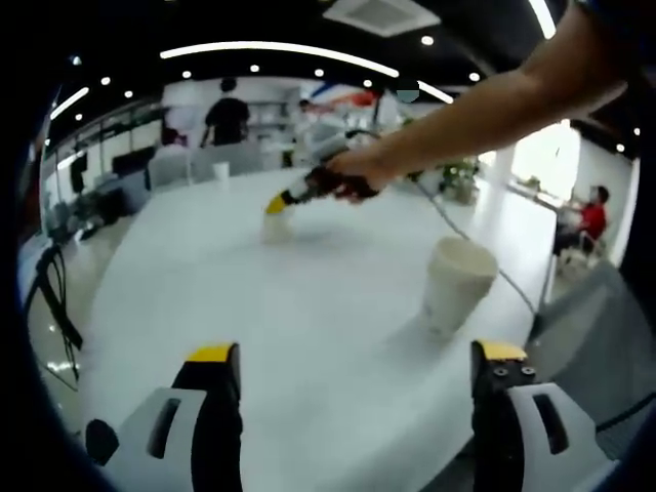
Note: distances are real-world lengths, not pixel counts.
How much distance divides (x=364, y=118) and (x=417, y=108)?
178.6 centimetres

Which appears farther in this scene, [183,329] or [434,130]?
[434,130]

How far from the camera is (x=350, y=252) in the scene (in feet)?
1.277

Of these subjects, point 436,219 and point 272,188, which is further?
point 272,188

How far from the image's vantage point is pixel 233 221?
471 millimetres

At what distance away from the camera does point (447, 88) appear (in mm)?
3988

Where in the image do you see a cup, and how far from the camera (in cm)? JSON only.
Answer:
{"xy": [457, 285], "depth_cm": 17.8}

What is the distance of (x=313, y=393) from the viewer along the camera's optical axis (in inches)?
6.58

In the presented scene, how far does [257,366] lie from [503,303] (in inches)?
14.15

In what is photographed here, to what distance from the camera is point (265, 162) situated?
257.2 cm

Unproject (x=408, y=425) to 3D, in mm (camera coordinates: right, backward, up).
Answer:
(51, -141, -152)

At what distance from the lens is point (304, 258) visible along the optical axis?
359 millimetres

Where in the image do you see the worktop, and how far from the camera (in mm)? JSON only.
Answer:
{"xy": [256, 308], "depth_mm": 252}

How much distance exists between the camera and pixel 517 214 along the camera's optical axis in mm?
824

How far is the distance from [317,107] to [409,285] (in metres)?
5.762

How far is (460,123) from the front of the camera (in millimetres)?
223

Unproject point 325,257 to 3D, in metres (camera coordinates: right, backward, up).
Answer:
(-0.041, -0.367, -0.011)

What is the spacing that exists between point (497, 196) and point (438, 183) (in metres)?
0.668

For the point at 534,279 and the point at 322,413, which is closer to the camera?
the point at 322,413
